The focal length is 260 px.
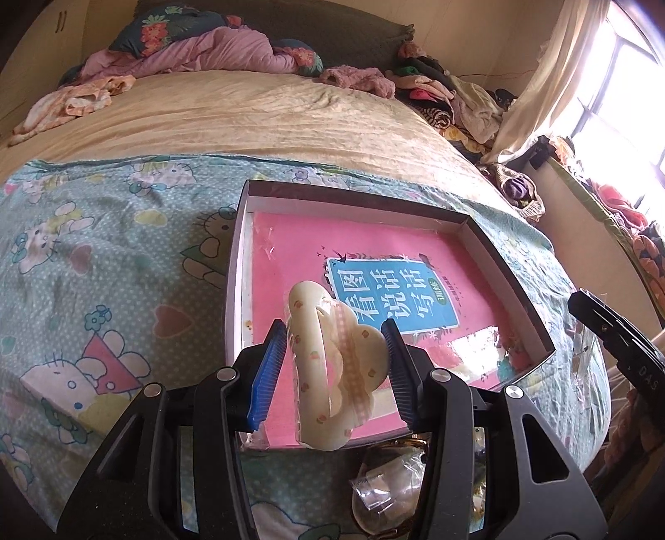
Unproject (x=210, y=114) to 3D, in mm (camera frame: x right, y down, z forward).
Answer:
(-257, -320, 429)

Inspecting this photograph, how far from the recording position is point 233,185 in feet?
0.899

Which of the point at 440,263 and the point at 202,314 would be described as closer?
the point at 202,314

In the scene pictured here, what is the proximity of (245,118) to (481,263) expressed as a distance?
19.71 inches

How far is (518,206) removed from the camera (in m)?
1.181

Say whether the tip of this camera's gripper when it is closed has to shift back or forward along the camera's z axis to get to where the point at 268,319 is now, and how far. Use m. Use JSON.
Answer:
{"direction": "forward", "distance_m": 0.047}

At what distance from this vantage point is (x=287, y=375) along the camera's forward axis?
15.1cm

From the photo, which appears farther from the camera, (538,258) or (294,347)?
(538,258)

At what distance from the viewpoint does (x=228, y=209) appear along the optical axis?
245 millimetres

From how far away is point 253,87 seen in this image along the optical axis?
685mm

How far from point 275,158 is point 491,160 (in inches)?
62.72

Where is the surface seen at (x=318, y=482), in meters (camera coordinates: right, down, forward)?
(-0.008, 0.129, 0.111)

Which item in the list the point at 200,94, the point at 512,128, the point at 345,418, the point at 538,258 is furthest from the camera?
the point at 512,128

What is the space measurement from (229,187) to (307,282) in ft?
0.703

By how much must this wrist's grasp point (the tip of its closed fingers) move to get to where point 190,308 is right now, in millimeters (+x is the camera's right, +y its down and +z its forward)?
(-102, -4, 33)

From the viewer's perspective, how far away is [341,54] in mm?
1332

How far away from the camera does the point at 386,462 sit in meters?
0.123

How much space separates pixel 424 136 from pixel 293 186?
2.319 feet

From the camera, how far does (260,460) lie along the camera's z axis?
0.110 meters

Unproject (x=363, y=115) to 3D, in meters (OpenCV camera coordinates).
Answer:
(0.099, -0.480, 0.717)

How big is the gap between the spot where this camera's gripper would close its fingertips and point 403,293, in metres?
0.116

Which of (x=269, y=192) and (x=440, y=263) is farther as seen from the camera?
(x=440, y=263)

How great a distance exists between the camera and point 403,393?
0.240 ft

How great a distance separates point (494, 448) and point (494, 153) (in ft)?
5.904

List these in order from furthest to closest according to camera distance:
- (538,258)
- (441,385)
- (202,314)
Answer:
(538,258) > (202,314) > (441,385)

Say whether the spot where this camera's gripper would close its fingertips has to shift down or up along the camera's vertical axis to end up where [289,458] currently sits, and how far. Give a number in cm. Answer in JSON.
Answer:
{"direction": "down", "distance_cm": 7.8}

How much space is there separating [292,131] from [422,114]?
1.227 metres
